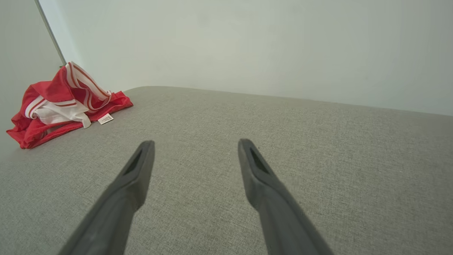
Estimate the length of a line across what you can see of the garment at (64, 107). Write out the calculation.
Physical size ≈ 10.1 cm
Opposite edges: (51, 80), (75, 129)
Size in pixels = sqrt((75 - 51)^2 + (129 - 80)^2) = 55 px
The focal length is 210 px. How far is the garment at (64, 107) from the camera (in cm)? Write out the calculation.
Depth = focal length * physical size / size in pixels = 210 * 10.1 / 55 = 38.6 cm
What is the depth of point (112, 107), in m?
0.425
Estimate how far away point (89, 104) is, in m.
0.410
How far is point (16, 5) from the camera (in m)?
0.750
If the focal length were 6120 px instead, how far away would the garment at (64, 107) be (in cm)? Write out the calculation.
Depth = focal length * physical size / size in pixels = 6120 * 10.1 / 55 = 1123.9 cm
